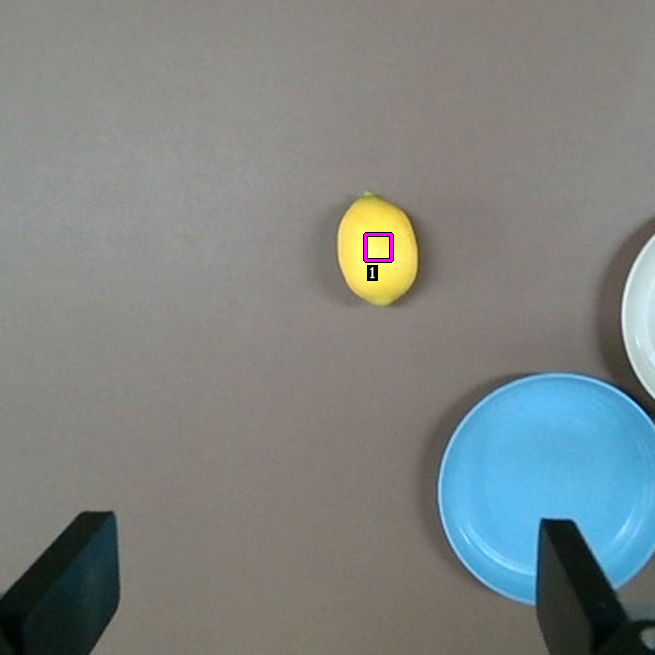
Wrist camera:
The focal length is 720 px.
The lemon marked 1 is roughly 6.4 centimeters across.
